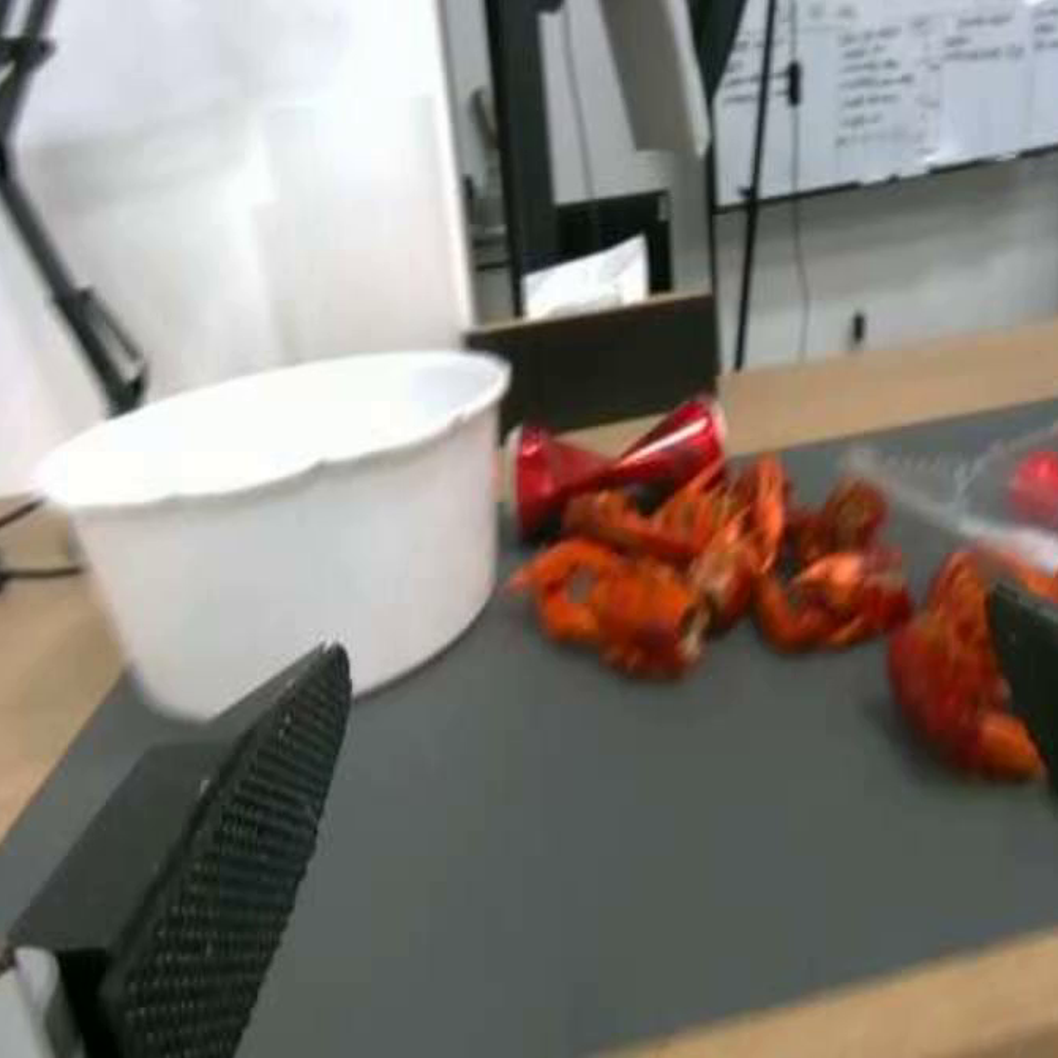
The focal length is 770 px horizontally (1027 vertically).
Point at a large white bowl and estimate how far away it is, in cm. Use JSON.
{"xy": [285, 504], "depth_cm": 29.8}
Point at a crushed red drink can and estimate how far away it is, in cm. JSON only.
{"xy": [615, 465], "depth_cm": 44.6}
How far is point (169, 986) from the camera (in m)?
0.07
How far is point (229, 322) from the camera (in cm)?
72.1
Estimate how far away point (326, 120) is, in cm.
65.1
